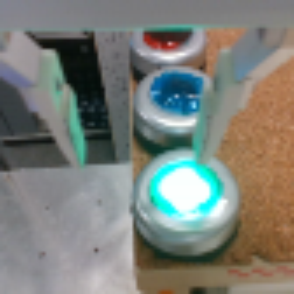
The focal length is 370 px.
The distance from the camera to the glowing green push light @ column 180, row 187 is 225mm.
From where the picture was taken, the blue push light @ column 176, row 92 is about 268mm away.
